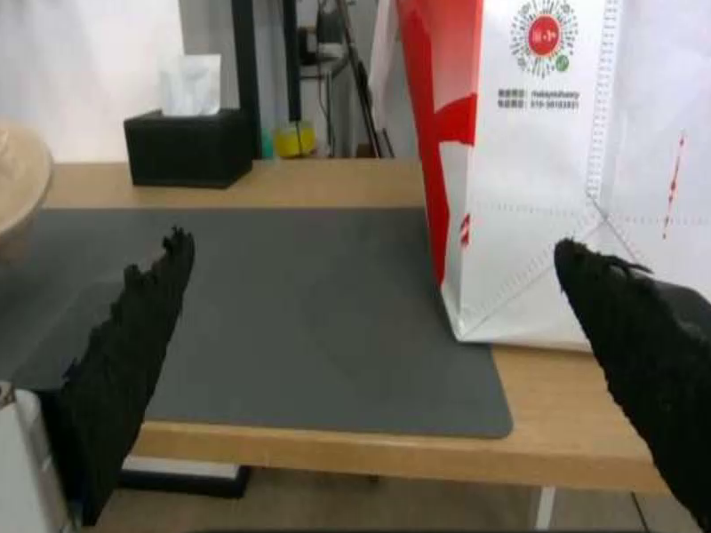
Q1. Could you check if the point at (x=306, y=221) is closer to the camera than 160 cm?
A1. yes

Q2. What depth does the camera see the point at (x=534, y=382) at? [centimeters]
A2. Approximately 37 cm.

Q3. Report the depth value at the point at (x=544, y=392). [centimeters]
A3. It's roughly 36 cm from the lens.

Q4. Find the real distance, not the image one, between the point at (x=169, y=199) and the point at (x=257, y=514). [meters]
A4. About 0.80 m, straight-line.

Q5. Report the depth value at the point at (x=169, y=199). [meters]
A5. About 0.73 m.

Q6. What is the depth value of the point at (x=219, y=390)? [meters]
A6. I'd say 0.37 m.

